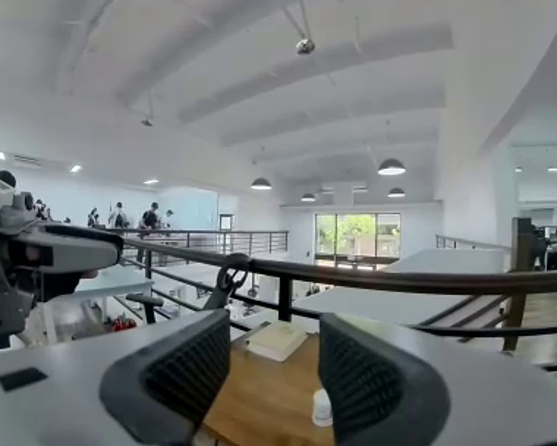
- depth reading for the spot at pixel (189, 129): 17.3 feet
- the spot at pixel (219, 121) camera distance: 15.5 feet
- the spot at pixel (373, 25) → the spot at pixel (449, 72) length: 5.2 feet
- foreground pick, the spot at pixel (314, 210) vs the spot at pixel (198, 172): the spot at pixel (198, 172)
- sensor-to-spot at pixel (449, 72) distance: 8.3 feet
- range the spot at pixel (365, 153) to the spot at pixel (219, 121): 12.9 feet
